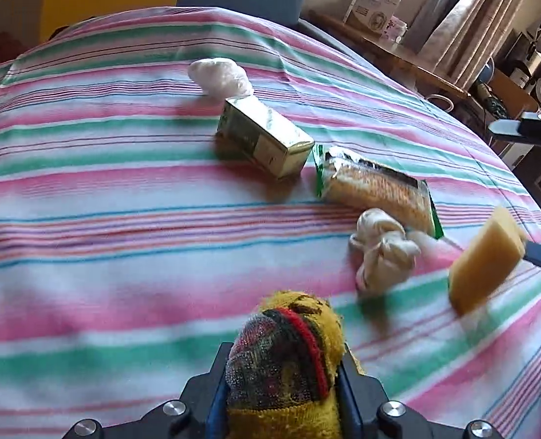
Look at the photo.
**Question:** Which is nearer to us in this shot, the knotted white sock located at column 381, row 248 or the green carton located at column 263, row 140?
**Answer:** The knotted white sock

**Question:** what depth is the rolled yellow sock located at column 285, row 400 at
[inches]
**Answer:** 3.0 inches

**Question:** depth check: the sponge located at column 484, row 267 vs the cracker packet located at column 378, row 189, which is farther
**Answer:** The cracker packet

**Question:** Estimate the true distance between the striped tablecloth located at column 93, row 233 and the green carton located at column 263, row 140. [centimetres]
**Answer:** 12.4 centimetres

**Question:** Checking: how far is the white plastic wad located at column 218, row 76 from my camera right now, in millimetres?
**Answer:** 246 millimetres

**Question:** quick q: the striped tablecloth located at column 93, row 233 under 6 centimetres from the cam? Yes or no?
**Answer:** No

